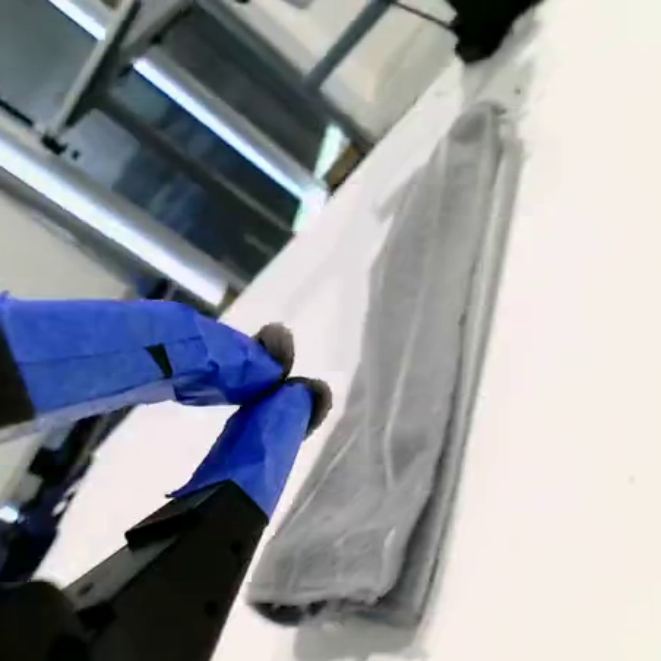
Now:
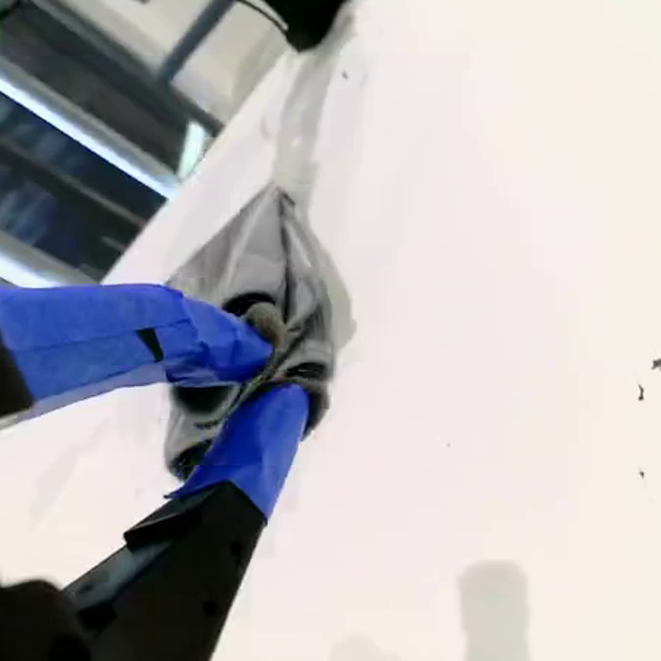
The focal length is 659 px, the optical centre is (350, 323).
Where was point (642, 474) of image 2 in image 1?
out of view
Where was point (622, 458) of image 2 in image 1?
out of view
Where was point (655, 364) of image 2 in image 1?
out of view
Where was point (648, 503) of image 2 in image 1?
out of view
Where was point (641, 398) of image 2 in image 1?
out of view
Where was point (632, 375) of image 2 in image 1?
out of view
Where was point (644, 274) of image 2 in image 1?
out of view
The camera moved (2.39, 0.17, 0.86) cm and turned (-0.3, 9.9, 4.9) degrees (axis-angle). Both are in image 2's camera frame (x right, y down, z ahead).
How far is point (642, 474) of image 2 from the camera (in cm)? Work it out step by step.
Match in image 1: out of view, so can't triangulate
Depth by eye: about 16.3 cm
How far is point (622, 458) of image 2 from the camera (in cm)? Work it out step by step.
Match in image 1: out of view, so can't triangulate
Depth by eye: about 16.8 cm
